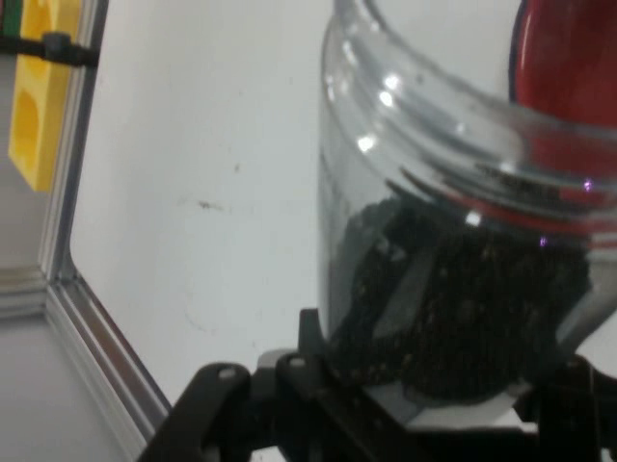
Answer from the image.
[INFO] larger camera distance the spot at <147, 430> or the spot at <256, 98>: The spot at <147, 430>.
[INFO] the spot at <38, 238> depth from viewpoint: 104.1 cm.
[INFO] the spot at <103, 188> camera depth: 68.9 cm.
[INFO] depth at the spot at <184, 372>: 57.5 cm.
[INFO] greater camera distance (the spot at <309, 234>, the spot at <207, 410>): The spot at <309, 234>.
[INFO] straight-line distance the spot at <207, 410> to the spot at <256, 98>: 38.8 cm.
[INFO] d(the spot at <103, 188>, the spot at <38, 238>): 43.0 cm.
